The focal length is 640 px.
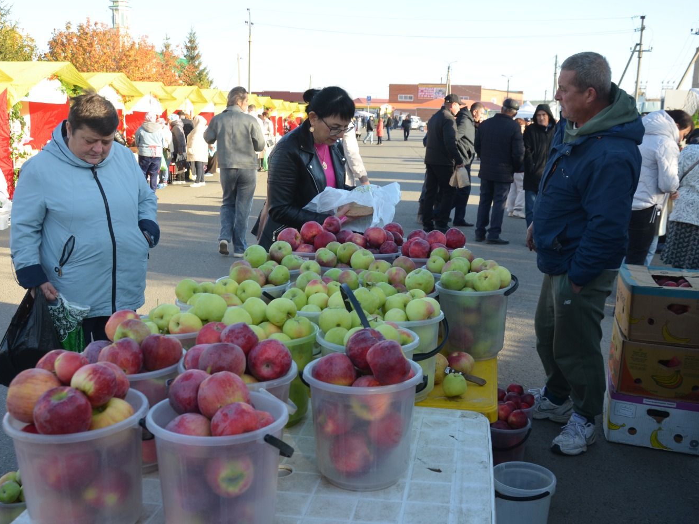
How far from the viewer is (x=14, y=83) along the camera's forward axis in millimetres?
12286

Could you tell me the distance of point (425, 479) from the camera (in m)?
1.79

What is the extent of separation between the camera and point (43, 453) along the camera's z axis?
1.37 metres

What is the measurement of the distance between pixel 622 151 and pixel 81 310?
114 inches

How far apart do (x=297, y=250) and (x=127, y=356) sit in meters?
2.00

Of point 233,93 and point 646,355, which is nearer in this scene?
point 646,355

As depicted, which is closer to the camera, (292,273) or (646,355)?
(292,273)

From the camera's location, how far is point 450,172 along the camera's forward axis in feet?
34.2

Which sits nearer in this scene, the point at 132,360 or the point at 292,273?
the point at 132,360

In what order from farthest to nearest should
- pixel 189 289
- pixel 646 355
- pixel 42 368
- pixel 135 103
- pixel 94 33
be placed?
pixel 94 33 > pixel 135 103 > pixel 646 355 > pixel 189 289 > pixel 42 368

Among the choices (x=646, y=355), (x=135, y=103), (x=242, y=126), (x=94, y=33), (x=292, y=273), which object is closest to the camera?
(x=292, y=273)

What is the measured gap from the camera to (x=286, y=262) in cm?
327

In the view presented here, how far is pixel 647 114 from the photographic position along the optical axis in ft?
22.8

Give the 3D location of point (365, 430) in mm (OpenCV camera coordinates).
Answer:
(42, 451, 1718)

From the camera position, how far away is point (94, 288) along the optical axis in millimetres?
3329

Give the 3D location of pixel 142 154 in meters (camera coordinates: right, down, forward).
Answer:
(-4.75, -2.48, 14.69)

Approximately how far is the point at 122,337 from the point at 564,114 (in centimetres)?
280

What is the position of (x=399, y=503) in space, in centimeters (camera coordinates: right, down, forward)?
(13, 63, 167)

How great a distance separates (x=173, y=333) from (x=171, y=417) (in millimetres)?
645

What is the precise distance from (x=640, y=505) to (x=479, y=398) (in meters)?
1.56

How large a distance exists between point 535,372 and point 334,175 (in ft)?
7.58

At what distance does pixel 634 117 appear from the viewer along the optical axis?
3404 millimetres

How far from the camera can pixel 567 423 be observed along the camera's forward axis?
4192mm
